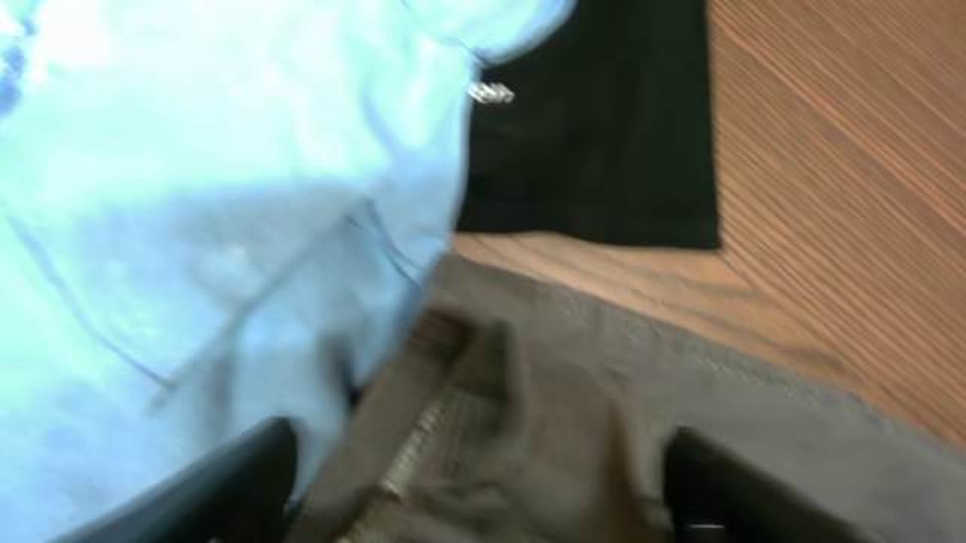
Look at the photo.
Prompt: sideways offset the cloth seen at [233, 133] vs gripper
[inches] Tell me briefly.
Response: About 3.1 in to the left.

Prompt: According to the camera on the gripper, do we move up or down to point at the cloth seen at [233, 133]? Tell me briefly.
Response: Up, in the camera frame.

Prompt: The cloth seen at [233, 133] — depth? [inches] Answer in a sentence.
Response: The cloth seen at [233, 133] sits about 6.1 in away.

